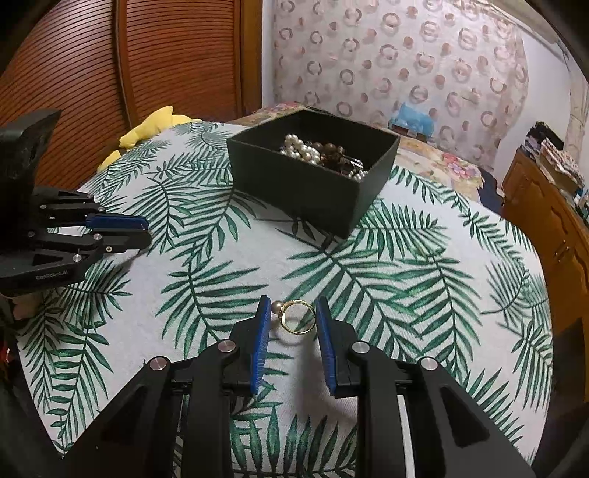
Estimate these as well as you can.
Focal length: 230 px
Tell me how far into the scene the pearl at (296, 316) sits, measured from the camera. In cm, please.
Roughly 13.8cm.
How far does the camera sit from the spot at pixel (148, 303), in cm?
Roughly 13.8cm.
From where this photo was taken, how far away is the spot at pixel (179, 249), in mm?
Roughly 171mm.
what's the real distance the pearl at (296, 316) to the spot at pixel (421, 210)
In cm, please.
Roughly 17.4cm.
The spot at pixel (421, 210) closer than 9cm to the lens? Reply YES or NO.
NO.
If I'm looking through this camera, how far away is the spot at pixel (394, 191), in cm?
Roughly 23.0cm.
